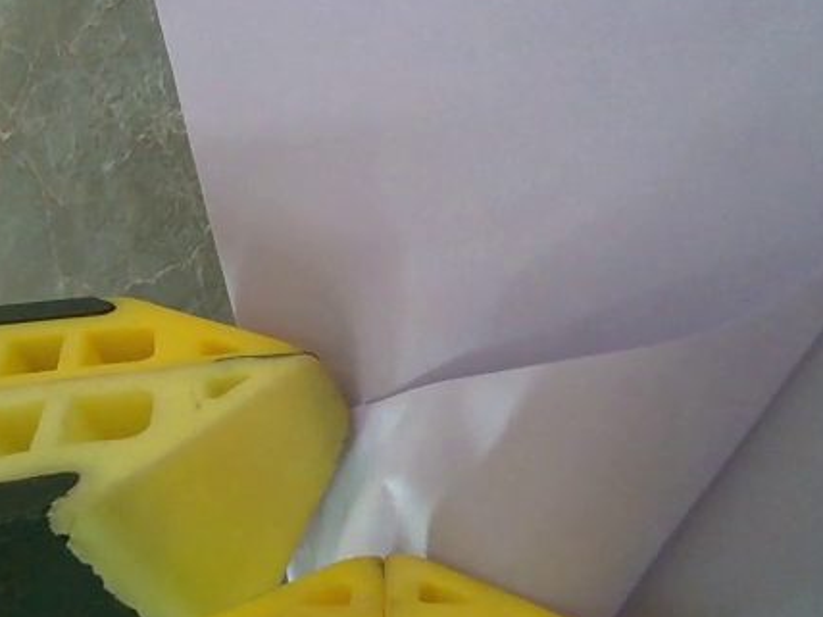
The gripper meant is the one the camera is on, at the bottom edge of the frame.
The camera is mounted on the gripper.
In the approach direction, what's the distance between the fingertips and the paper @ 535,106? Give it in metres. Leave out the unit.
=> 0.017
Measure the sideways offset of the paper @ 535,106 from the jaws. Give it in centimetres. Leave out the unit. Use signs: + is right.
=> 1.6
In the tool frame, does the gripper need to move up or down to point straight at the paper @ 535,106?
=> up
